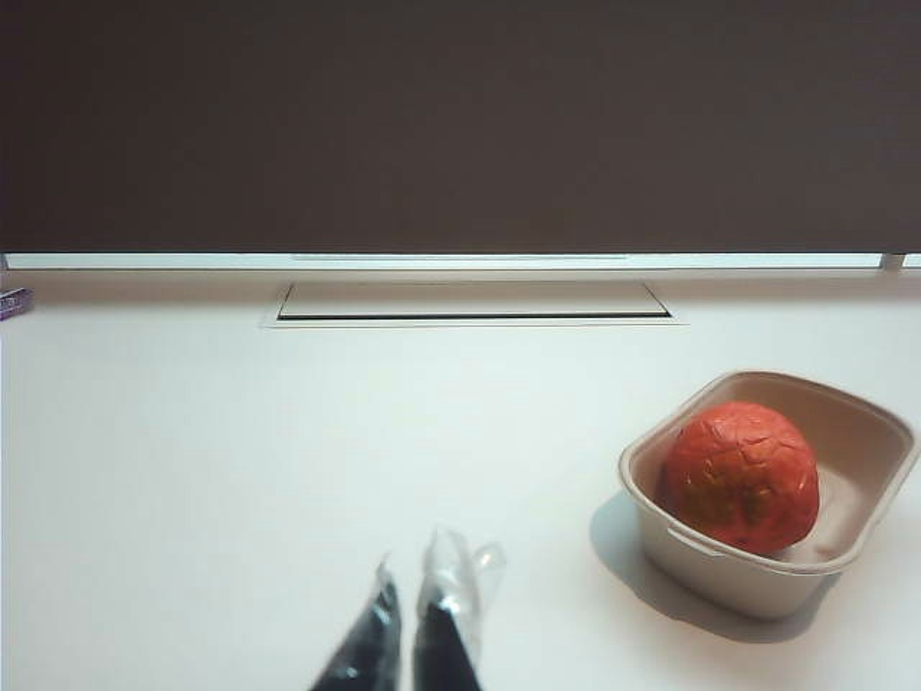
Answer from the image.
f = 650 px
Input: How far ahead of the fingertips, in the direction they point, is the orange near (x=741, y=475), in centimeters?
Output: Estimated 17.9 centimeters.
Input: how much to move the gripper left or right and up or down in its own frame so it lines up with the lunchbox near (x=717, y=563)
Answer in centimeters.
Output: Shift 11.5 centimeters right and 14.4 centimeters down.
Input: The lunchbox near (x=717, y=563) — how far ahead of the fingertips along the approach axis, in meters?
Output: That'd be 0.143 meters.
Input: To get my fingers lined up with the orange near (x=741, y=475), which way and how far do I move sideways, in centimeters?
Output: About 13.5 centimeters right.
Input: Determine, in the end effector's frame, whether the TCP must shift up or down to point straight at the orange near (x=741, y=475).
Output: It's down.
